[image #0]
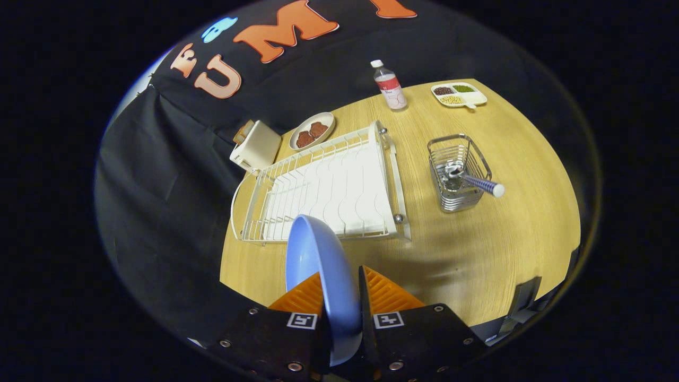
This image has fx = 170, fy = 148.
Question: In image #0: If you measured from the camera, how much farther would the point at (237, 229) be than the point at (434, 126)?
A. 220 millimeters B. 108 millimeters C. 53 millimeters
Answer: A. 220 millimeters

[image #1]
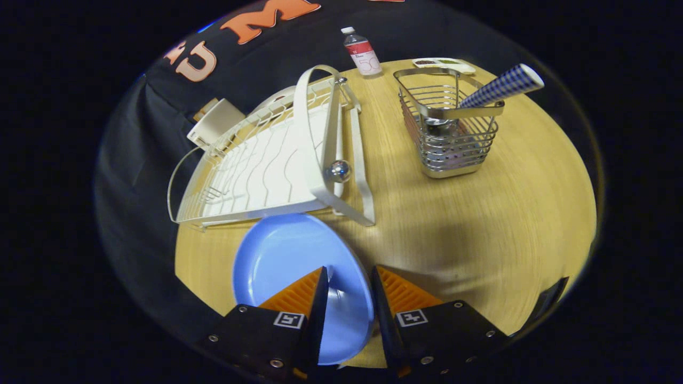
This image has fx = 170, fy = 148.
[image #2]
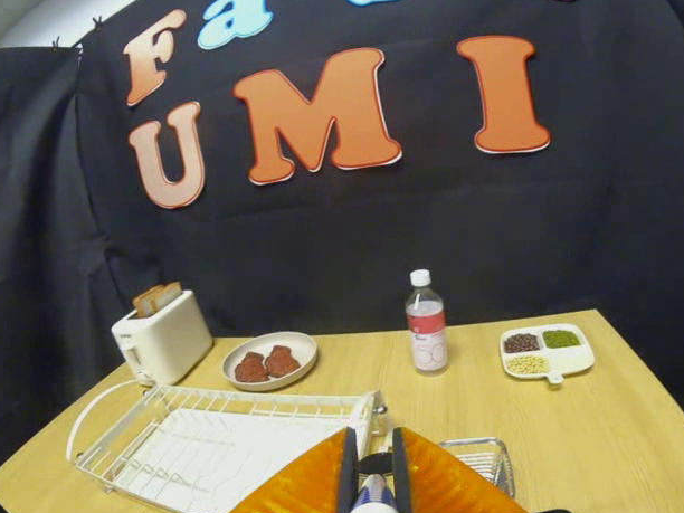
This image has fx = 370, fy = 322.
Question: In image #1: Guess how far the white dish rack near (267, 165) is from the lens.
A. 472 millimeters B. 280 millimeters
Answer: B. 280 millimeters

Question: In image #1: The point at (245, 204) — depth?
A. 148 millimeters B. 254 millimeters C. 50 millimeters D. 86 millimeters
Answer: B. 254 millimeters

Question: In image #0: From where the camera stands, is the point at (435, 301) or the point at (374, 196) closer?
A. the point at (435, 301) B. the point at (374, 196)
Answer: A. the point at (435, 301)

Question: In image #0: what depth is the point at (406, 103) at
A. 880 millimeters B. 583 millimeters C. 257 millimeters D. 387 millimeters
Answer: D. 387 millimeters

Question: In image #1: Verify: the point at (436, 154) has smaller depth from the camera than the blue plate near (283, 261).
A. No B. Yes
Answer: B. Yes

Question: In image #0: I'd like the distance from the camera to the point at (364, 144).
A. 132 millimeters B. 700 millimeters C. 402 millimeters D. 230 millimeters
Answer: C. 402 millimeters

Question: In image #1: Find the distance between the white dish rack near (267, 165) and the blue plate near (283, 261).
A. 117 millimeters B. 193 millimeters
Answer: B. 193 millimeters

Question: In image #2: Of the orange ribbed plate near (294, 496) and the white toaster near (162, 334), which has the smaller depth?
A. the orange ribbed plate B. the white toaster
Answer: A. the orange ribbed plate

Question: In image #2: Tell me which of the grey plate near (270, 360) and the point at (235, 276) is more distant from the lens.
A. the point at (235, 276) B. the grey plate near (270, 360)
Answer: A. the point at (235, 276)

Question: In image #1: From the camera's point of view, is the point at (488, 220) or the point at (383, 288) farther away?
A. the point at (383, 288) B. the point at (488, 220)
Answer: B. the point at (488, 220)

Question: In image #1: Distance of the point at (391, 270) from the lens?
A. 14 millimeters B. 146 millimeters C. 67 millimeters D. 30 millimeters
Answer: B. 146 millimeters

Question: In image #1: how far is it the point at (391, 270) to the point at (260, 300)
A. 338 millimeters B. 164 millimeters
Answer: B. 164 millimeters

